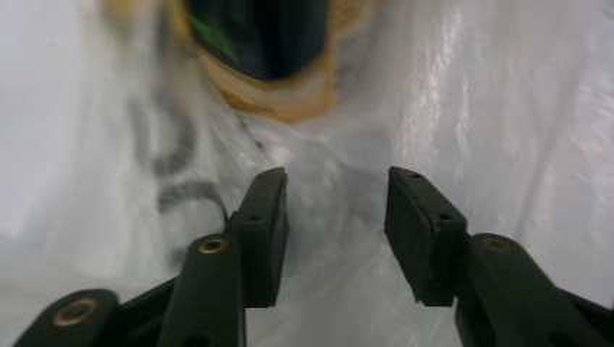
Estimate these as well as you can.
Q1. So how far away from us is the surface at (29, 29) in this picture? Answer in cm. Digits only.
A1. 12.6

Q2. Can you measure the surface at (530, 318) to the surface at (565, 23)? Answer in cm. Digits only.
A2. 15.8

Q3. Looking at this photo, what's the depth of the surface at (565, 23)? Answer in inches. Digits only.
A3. 5.7

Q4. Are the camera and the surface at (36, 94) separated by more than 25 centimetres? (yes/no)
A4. No

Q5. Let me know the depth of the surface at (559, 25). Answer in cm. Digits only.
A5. 14.6

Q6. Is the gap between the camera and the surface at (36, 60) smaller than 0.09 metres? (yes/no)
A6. No

